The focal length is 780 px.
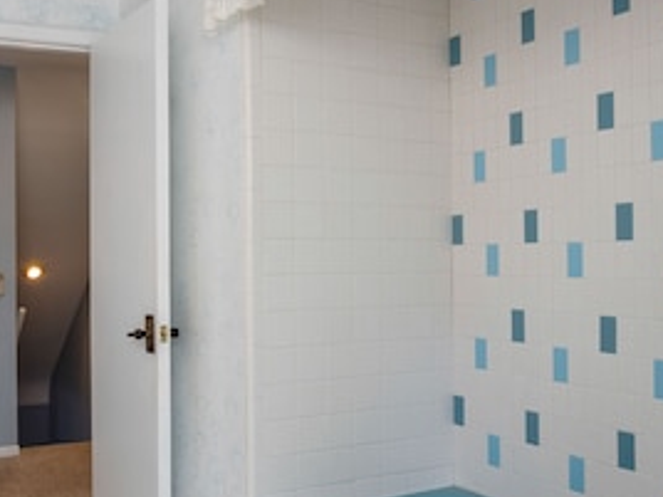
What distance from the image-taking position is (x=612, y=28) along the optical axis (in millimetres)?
2375

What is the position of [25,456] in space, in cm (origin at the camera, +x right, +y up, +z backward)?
(-174, -119, -423)

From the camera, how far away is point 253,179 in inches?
92.3

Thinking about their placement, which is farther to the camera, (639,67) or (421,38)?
(421,38)

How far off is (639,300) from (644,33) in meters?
0.71

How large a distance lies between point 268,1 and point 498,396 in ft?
4.81

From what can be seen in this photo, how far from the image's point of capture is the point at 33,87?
430cm

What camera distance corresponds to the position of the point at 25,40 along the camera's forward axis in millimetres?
2916

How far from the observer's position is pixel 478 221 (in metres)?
2.78

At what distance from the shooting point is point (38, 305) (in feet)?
18.0

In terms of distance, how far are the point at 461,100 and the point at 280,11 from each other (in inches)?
29.6

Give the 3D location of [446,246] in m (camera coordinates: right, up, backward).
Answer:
(0.38, 0.01, -2.84)

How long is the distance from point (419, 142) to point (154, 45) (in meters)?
0.95

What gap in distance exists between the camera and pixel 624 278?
2351 millimetres

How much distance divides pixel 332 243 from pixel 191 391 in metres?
0.71

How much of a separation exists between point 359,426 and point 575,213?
3.00 feet

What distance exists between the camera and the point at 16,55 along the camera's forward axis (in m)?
3.72

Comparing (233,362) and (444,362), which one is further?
(444,362)

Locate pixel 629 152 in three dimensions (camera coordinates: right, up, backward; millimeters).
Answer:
(786, 263, -2338)

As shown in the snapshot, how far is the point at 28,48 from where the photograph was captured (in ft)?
9.74

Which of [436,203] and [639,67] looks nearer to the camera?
[639,67]
